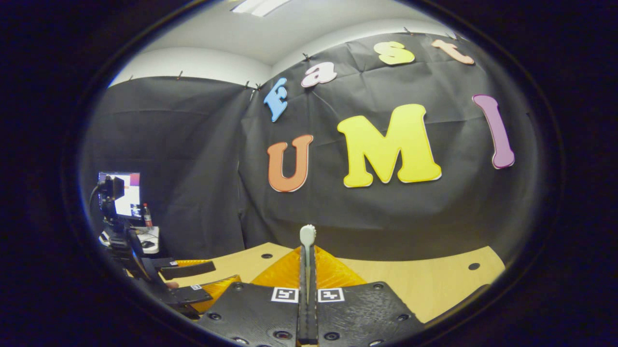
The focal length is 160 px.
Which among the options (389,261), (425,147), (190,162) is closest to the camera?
(425,147)

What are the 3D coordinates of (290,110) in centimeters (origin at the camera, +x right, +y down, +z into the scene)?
(-11.7, -45.5, 83.5)

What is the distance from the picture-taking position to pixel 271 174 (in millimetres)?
861

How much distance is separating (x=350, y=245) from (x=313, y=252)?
0.472 m

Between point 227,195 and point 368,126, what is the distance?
3.263ft

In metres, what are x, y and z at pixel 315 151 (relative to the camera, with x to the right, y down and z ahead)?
(0.022, -0.137, 0.686)

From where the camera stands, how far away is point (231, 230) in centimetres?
93.7

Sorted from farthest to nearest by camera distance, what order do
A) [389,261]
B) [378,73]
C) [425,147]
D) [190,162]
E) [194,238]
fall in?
[190,162] > [194,238] > [378,73] > [389,261] > [425,147]

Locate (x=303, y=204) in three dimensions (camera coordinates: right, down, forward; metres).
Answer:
(-0.028, 0.132, 0.680)

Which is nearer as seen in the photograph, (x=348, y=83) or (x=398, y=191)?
(x=398, y=191)

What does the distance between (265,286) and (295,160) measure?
28.06 inches

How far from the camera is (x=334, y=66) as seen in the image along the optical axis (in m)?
0.653

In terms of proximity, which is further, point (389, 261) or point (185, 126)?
point (185, 126)

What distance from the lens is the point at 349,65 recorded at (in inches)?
23.52

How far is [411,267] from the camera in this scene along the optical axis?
36.4cm

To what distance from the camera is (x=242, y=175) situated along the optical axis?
103.5 centimetres

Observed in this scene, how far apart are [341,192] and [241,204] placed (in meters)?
0.771

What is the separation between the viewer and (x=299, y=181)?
0.717 m

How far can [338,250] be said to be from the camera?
55.1 cm

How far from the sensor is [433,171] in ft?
1.208

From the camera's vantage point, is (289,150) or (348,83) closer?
(348,83)

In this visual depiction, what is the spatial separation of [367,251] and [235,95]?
62.32 inches

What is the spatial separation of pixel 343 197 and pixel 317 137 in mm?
332
